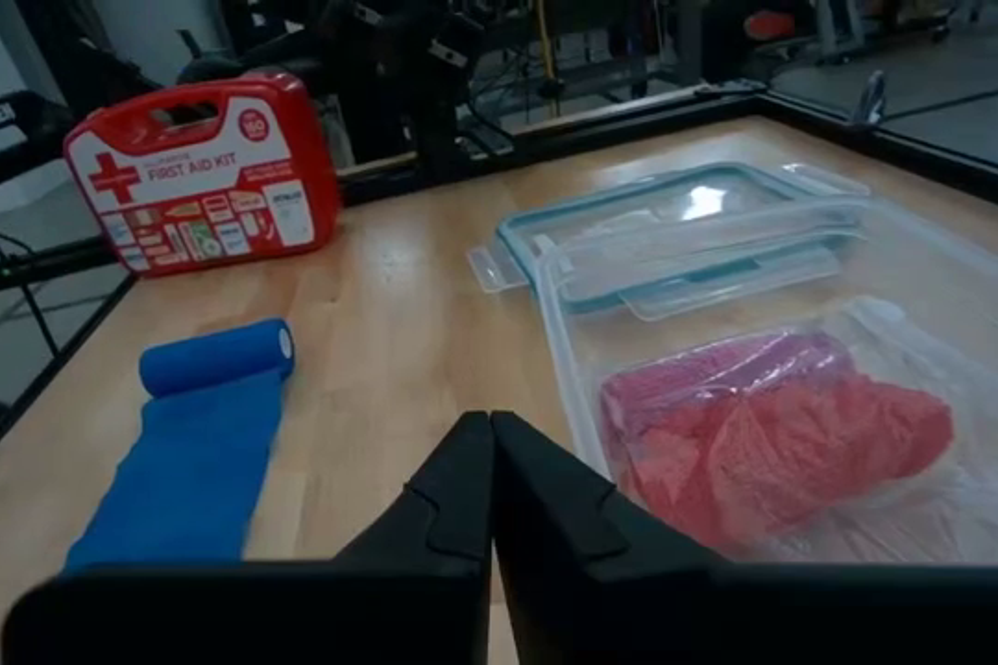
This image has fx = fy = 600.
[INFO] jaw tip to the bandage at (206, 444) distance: 0.31 m
